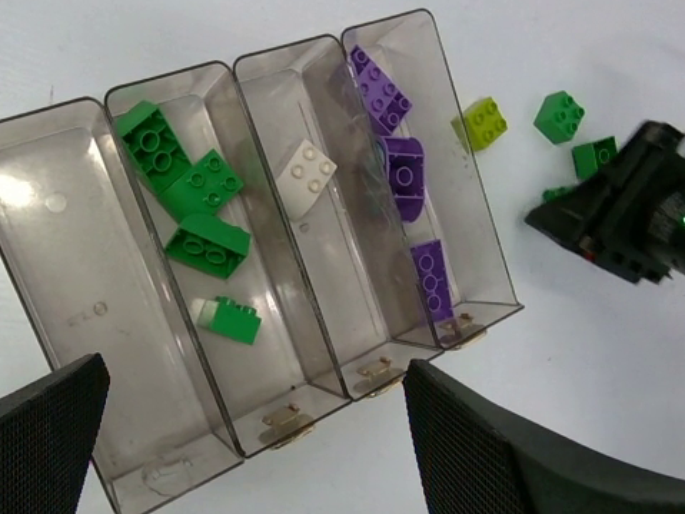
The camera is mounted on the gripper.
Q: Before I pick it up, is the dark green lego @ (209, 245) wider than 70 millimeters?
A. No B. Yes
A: A
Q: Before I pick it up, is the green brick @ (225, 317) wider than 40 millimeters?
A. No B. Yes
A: A
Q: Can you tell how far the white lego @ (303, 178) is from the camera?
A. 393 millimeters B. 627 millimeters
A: A
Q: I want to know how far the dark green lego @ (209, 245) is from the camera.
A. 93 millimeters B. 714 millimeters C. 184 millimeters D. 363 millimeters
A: D
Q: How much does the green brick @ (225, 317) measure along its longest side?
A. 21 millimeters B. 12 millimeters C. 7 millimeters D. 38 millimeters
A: D
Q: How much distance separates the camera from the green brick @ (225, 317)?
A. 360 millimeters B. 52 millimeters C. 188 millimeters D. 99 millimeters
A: A
